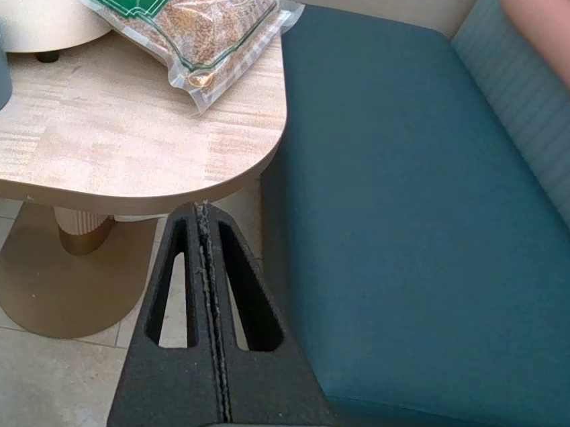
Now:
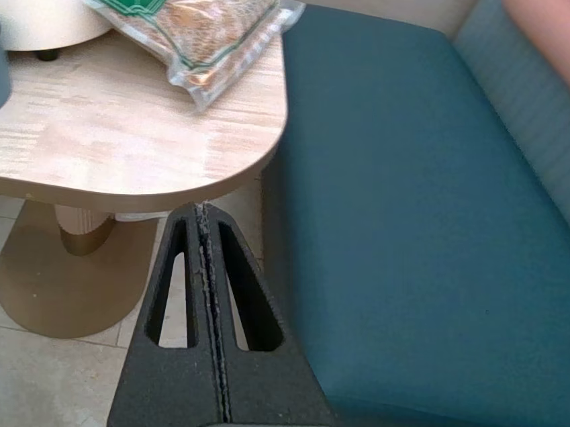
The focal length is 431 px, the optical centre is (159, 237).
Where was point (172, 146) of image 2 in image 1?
[173, 148]
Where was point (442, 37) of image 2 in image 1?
[440, 37]
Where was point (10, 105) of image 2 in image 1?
[10, 107]
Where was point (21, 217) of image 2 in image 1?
[20, 217]
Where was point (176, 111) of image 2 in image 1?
[177, 113]
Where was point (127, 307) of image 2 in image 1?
[126, 307]
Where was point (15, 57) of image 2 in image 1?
[15, 59]
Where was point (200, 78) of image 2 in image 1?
[200, 80]
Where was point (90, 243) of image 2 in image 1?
[89, 243]
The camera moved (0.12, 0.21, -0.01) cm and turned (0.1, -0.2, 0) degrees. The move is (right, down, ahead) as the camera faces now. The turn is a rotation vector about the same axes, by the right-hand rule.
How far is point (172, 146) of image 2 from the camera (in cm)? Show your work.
Same point in image 1: (173, 148)
Lens distortion: small
With the camera's turn undone = (173, 148) rotated by (-0.1, 0.2, 0) degrees = (175, 149)
Shift in x = 175 - 172 = 3 px, too small to triangulate
Estimated depth ≈ 33.0 cm
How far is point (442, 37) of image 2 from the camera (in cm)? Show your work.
Same point in image 1: (440, 37)
Lens distortion: small
With the camera's turn undone = (440, 37) rotated by (-0.1, 0.2, 0) degrees = (442, 37)
Shift in x = 442 - 442 = 0 px, too small to triangulate
Estimated depth ≈ 110.7 cm
